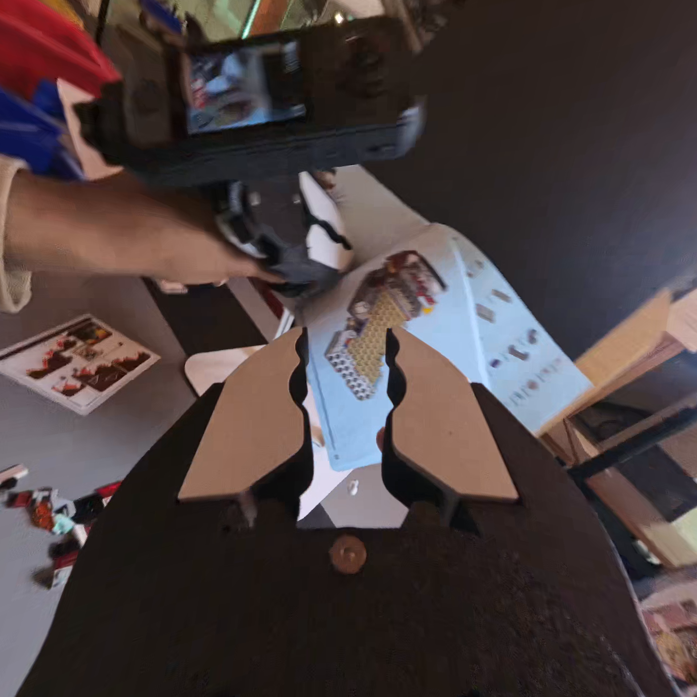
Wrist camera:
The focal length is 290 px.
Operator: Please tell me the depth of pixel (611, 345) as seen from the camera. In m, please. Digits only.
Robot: 0.219
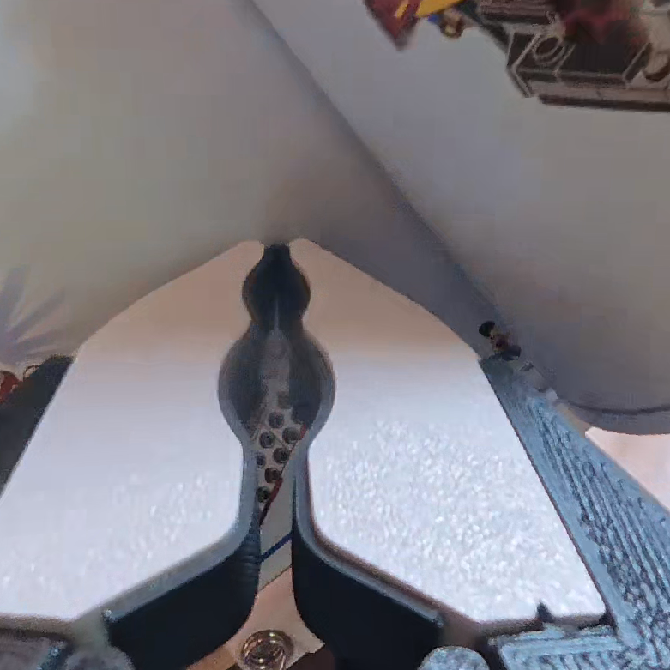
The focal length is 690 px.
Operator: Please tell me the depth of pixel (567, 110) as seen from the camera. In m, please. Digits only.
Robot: 0.105
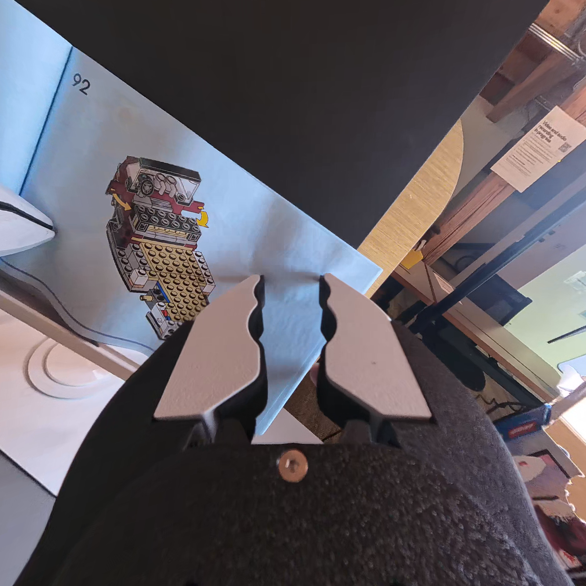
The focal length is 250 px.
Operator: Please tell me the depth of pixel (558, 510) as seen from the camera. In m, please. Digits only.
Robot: 0.161
